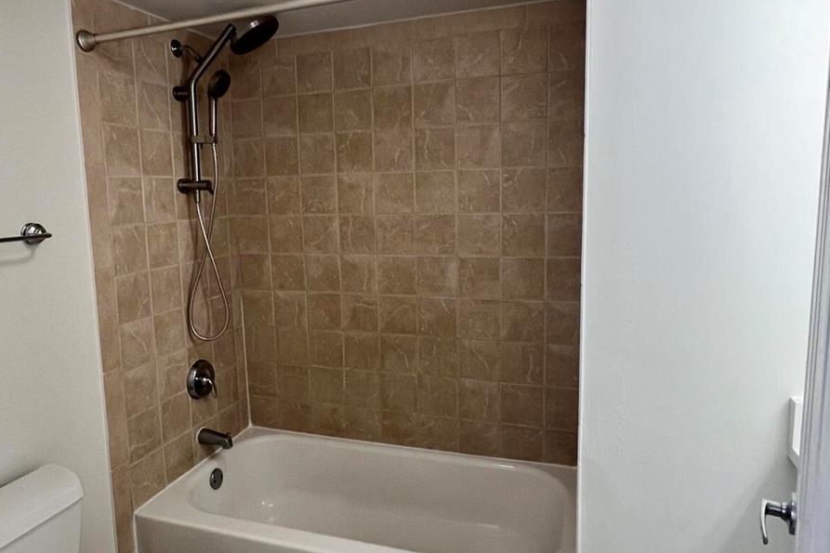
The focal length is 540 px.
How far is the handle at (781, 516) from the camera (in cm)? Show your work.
Opposite edges: (766, 499), (766, 545)
Physical span ≈ 7.0 cm
Span in the image = 545 - 499 = 46 px
Depth = focal length × physical span / span in the image = 540 × 7.0 / 46 = 82.2 cm
